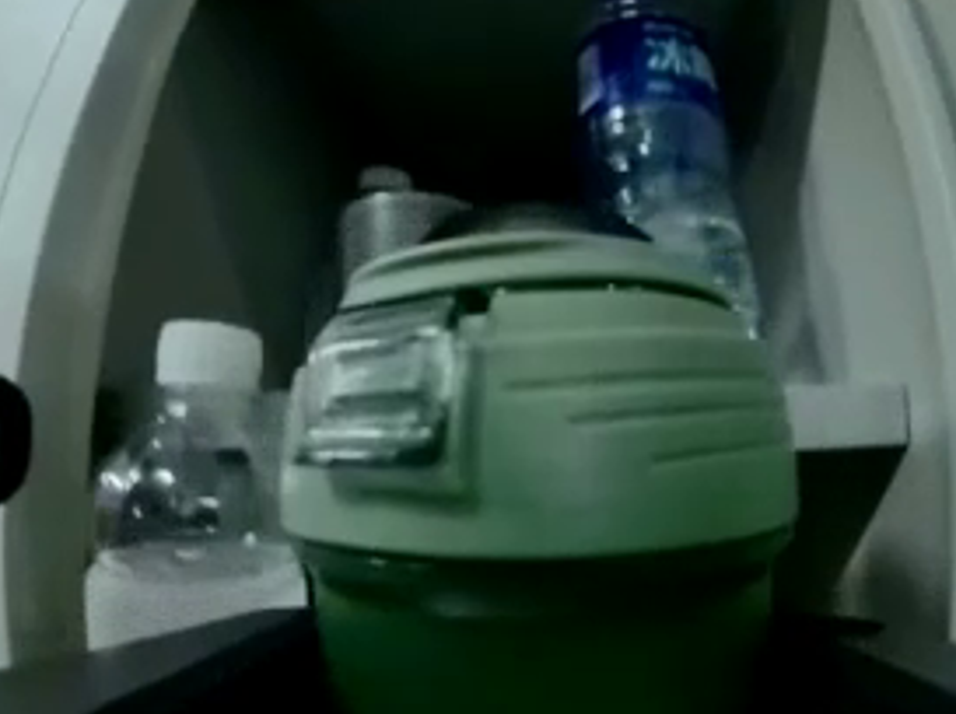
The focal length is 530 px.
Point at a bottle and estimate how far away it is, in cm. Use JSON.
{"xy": [656, 141], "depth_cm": 19.7}
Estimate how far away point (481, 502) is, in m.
0.069
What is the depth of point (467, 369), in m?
0.072
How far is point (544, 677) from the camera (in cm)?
7.1
